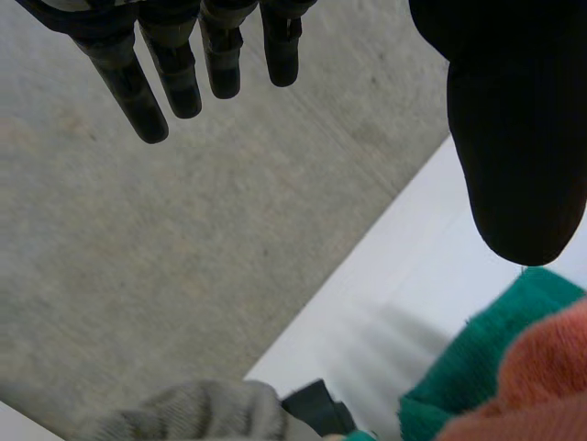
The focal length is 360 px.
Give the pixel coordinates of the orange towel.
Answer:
(532, 387)

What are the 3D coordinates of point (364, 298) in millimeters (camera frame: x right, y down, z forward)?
(82, 87, 422)

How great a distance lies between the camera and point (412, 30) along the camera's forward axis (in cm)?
56.3

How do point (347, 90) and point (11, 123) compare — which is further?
point (347, 90)

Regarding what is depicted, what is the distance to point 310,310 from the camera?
51.8 cm

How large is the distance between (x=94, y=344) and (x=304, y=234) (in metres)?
0.33

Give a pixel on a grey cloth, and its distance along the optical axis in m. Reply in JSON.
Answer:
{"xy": [193, 414], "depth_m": 0.278}

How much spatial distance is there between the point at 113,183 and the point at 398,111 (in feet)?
1.42

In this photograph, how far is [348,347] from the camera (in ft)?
1.23

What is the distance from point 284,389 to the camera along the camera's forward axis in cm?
41.7

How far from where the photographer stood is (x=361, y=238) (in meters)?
0.56

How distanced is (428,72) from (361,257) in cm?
32.1

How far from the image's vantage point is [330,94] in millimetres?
538

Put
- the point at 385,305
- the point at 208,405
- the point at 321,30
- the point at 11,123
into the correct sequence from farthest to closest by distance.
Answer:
the point at 321,30
the point at 11,123
the point at 385,305
the point at 208,405

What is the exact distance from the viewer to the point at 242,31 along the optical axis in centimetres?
50.2

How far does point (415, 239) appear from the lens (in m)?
0.43

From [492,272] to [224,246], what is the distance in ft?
1.13

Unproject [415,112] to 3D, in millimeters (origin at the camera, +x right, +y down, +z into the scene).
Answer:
(193, -177, 573)

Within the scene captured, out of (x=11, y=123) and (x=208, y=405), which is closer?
(x=208, y=405)
